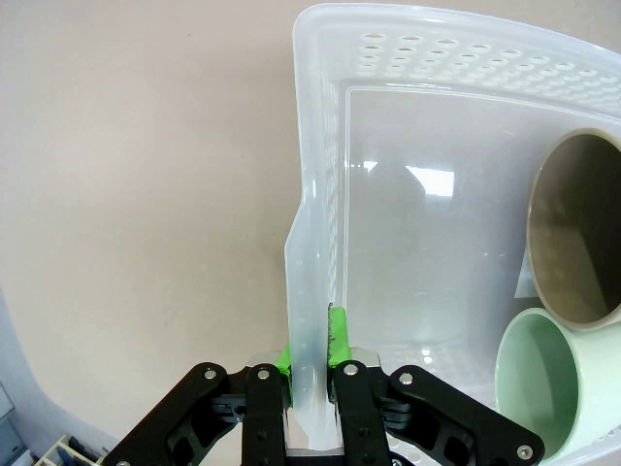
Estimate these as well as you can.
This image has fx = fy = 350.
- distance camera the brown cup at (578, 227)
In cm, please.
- Maybe 17.4 centimeters.
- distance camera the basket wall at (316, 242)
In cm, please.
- Maybe 11.6 centimeters.
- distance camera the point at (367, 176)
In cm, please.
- Maybe 19.9 centimeters.
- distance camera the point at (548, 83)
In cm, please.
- Maybe 14.1 centimeters.
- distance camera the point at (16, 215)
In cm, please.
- Maybe 28.9 centimeters.
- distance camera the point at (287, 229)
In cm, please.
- Maybe 22.5 centimeters.
